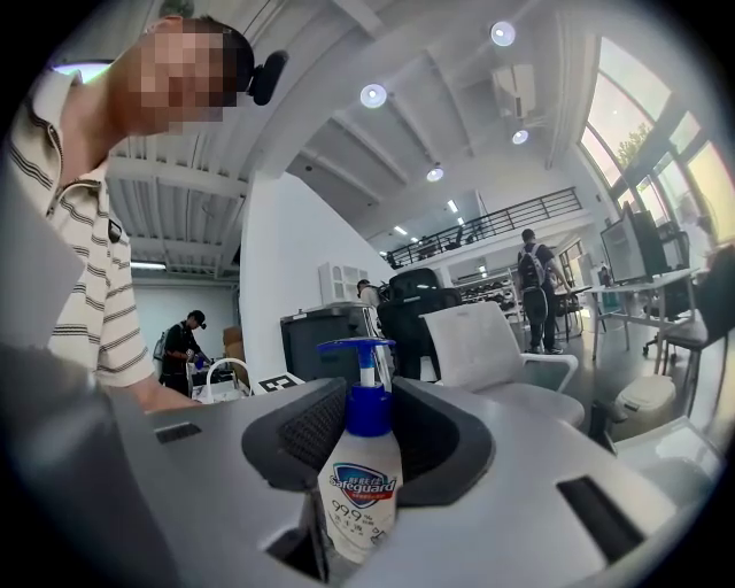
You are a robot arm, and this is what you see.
Q1. Next, the distance between point (244,385) and point (395,169).
(A) 6.5 m
(B) 3.0 m
A1. (A) 6.5 m

Q2. Which is further off, point (350,206) or point (455,152)?
(A) point (350,206)
(B) point (455,152)
A2. (A) point (350,206)

Q3. distance camera point (244,385)
(A) 0.4 m
(B) 0.7 m
(C) 2.3 m
(D) 1.2 m
A3. (D) 1.2 m

Q4. What's the camera's distance to point (395,169)?
(A) 12.4 m
(B) 5.0 m
(C) 7.9 m
A4. (B) 5.0 m

Q5. In this photo, does point (299,252) lie less than 4 m from the point the shot was taken from?
(A) No
(B) Yes
A5. (B) Yes

